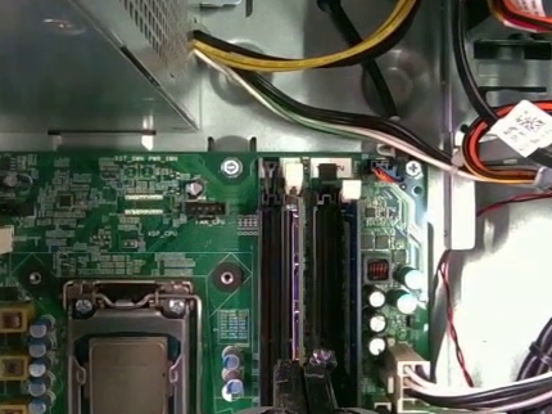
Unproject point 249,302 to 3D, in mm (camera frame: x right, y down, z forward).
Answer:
(-10, 38, 204)

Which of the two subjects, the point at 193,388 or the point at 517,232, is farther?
the point at 517,232

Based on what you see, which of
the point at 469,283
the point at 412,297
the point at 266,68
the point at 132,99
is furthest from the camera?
the point at 469,283

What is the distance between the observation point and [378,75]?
21.0 centimetres

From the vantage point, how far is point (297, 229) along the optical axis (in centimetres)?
19.8

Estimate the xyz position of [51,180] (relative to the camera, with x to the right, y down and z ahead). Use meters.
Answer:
(-0.088, -0.010, 0.198)

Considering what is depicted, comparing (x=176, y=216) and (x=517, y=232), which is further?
(x=517, y=232)

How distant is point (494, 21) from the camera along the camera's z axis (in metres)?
0.188

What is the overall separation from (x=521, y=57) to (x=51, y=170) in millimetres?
198

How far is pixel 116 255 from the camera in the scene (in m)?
0.200

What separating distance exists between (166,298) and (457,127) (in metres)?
0.137

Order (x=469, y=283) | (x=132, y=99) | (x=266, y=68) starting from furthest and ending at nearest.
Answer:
(x=469, y=283) → (x=266, y=68) → (x=132, y=99)

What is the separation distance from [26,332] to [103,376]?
35 mm

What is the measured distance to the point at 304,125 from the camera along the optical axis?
20.1cm

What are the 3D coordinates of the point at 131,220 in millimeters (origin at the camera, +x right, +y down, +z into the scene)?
(-57, 5, 200)

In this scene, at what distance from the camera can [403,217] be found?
0.206 metres

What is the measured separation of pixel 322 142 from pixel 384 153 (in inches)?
1.01

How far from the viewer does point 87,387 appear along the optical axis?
0.196 metres

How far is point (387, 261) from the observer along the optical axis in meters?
0.200

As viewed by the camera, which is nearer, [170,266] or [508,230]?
[170,266]

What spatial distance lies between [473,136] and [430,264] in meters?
0.061

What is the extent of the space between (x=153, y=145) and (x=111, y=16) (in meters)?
0.129

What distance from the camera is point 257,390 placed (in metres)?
0.205
